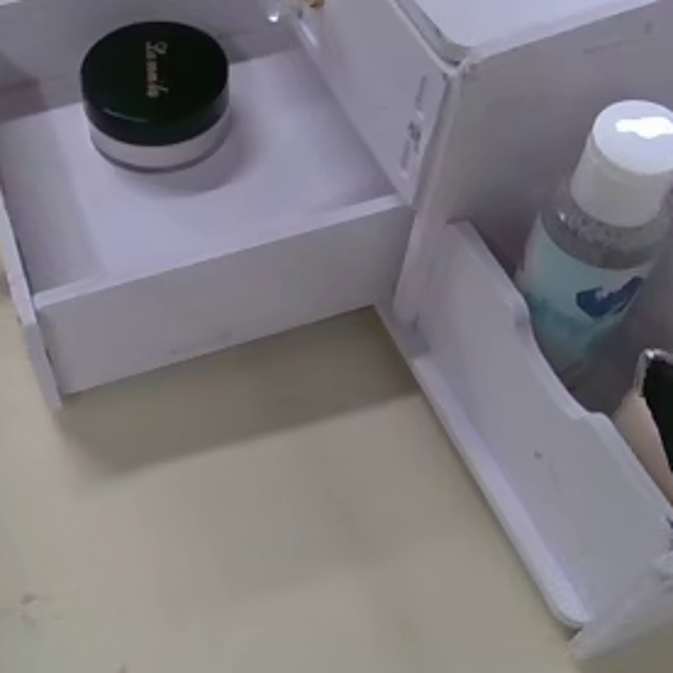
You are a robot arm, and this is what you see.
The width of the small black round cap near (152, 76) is 50 millimetres.
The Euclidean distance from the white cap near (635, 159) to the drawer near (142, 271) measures 128 millimetres.
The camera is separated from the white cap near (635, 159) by 218 millimetres.
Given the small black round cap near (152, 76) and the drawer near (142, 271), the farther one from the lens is the small black round cap.
